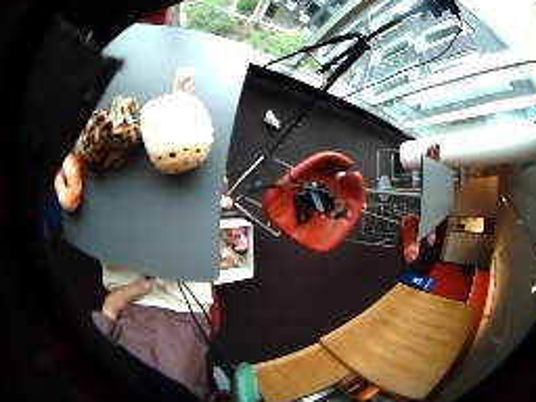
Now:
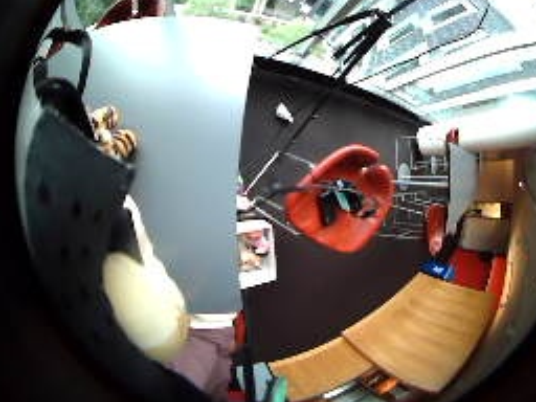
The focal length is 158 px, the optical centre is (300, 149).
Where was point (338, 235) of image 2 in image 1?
[312, 234]
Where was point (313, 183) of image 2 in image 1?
[290, 182]
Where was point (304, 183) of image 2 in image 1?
[282, 181]
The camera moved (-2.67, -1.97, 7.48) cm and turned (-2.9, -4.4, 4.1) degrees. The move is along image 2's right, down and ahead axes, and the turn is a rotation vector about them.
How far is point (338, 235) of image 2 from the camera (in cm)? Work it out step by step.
In image 1: (312, 234)
Lens distortion: too large to triangulate
Depth by eye ≈ 65.5 cm
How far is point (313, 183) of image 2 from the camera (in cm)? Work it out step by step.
In image 1: (290, 182)
Lens distortion: small
Corrected for the turn = (290, 182) rotated by (2.9, 4.4, -4.1) degrees = (304, 174)
Disparity in x = 304 − 313 = -9 px, too small to triangulate
Depth by eye ≈ 55.5 cm
